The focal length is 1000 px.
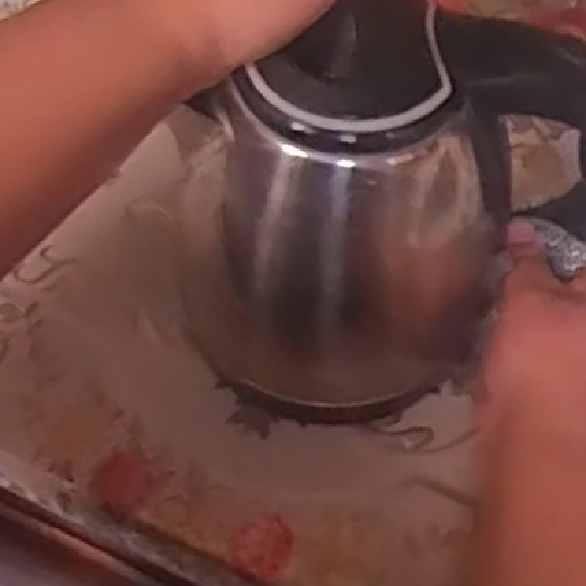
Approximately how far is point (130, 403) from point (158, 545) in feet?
0.231

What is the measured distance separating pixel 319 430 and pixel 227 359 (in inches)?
2.30

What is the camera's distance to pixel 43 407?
19.70 inches

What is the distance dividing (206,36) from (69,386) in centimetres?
22.8

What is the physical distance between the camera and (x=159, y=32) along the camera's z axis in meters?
0.346

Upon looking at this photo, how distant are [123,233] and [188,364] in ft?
0.297

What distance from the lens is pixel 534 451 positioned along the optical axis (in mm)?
420

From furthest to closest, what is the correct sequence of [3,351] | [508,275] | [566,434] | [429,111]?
[3,351] → [508,275] → [566,434] → [429,111]

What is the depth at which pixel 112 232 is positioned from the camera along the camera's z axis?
1.830 feet

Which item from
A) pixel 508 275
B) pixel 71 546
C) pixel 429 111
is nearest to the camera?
pixel 429 111

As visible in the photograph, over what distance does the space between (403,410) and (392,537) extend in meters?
0.063

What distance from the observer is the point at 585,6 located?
2.143 feet

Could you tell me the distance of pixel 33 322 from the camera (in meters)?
0.526

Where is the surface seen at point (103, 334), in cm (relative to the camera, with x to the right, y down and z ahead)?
(-9.7, 2.1, 52.3)

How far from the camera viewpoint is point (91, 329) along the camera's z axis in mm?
525

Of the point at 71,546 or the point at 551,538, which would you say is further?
the point at 71,546

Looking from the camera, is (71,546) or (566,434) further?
(71,546)

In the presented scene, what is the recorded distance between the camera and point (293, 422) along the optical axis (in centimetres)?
49.9

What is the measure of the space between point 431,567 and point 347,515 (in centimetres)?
4.5

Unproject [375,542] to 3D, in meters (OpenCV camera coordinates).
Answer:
(0.039, 0.115, 0.469)

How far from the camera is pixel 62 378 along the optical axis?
1.686ft

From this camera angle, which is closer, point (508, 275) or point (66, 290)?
point (508, 275)

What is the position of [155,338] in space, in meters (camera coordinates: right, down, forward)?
(-0.070, 0.023, 0.521)
